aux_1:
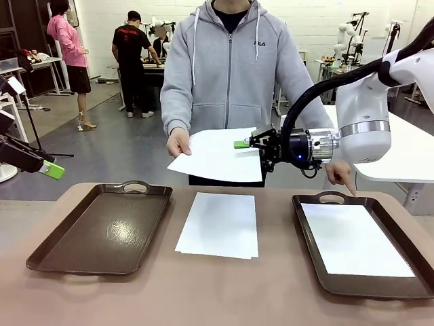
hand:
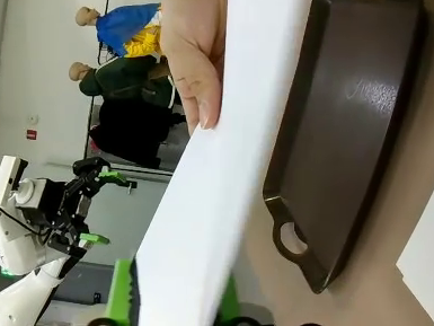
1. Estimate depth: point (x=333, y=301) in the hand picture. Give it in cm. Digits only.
49.9
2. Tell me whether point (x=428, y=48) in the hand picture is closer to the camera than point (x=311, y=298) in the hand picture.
Yes
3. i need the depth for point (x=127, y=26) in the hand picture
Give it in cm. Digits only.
314.5
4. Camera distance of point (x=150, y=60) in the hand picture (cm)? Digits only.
331.0
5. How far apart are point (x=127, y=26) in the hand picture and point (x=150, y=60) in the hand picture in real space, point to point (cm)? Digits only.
34.6
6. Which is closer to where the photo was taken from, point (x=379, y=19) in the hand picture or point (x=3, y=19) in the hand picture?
point (x=379, y=19) in the hand picture
